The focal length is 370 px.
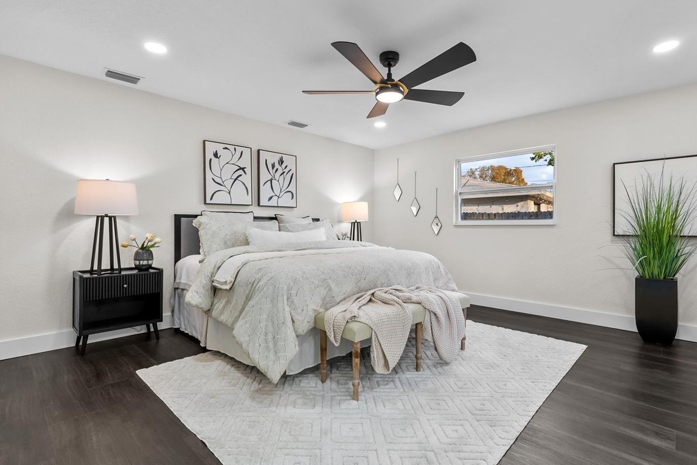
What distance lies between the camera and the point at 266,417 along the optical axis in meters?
2.12

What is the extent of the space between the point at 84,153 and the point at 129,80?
0.80 metres

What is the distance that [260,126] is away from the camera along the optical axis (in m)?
4.80

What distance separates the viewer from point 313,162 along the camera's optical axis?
543cm

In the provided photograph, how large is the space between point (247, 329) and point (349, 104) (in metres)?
2.68

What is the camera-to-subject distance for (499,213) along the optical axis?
16.0 feet

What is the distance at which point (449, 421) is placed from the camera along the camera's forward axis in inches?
79.9

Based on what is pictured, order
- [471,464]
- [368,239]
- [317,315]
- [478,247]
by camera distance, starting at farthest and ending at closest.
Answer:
[368,239], [478,247], [317,315], [471,464]

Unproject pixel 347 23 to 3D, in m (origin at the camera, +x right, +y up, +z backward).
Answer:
(0.00, 1.42, -2.46)

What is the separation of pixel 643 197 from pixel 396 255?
8.54 ft

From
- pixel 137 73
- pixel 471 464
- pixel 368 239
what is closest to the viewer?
pixel 471 464

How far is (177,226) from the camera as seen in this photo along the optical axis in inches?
160

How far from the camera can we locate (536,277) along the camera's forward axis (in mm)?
4399

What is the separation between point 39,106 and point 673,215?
5705 mm

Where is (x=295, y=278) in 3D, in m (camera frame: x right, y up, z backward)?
(-0.36, -0.31, -2.52)

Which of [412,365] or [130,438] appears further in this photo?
[412,365]

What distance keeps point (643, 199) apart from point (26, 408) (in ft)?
17.1

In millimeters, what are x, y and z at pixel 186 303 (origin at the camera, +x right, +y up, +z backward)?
(-1533, -670, -3595)

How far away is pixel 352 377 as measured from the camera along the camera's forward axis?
2.58 meters

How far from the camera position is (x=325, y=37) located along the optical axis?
2649mm

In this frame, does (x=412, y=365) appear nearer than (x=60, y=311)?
Yes

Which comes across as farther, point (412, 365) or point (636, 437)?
point (412, 365)

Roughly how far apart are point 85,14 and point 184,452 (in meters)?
2.71
